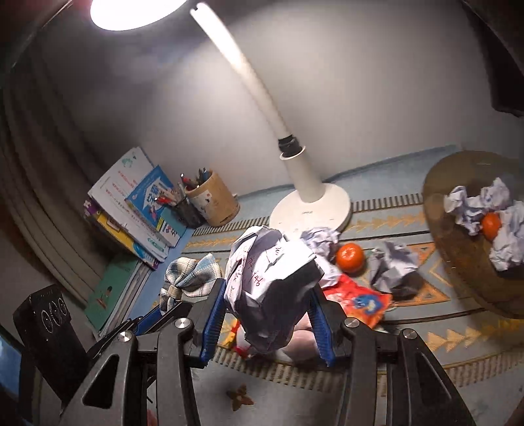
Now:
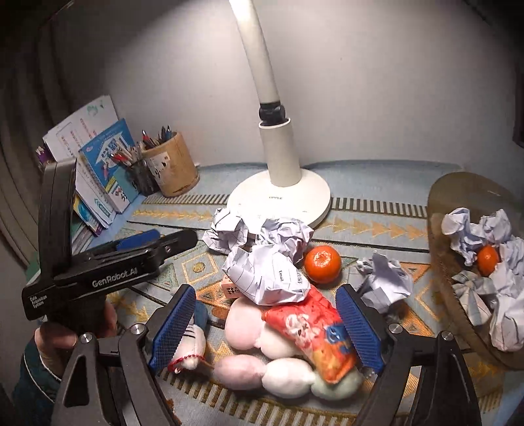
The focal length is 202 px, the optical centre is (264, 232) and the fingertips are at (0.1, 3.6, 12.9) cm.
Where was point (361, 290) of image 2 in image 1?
[379, 271]
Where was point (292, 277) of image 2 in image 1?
[326, 269]
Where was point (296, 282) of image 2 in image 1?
[329, 272]
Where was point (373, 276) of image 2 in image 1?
[389, 259]
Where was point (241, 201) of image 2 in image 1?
[280, 220]
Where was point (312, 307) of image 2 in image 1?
[344, 288]
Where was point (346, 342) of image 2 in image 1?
[369, 307]
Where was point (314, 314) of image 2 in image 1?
[345, 291]
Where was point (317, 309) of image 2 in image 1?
[347, 289]
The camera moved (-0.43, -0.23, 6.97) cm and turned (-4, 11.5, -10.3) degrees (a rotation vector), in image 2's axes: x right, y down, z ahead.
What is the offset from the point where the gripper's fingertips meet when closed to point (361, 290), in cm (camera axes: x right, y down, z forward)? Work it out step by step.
Same point in image 1: (379, 271)
Lens distortion: too large to triangulate
Estimated depth ≈ 16.4 cm
Right of the camera ≈ 8.8 cm
Down from the camera ≈ 5.3 cm
Offset = (right, down, depth) − fingertips = (8.8, 5.3, 16.4) − (0.1, 3.6, 12.9) = (8.7, 1.7, 3.5) cm
Is that point where the fingertips would close? no
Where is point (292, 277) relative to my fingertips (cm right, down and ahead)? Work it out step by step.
Same point in image 1: (326, 269)
Lens distortion: too large to triangulate
Estimated depth ≈ 15.7 cm
Right of the camera = (x − centre x) × depth ÷ focal length = (292 − 264) × 15.7 ÷ 202 = 2.2 cm
Down from the camera = (y − centre y) × depth ÷ focal length = (277 − 232) × 15.7 ÷ 202 = 3.5 cm
Offset = (right, down, depth) − fingertips = (2.2, 3.5, 15.7) − (0.1, 3.6, 12.9) = (2.1, -0.1, 2.8) cm
Is that point where the fingertips would close? no
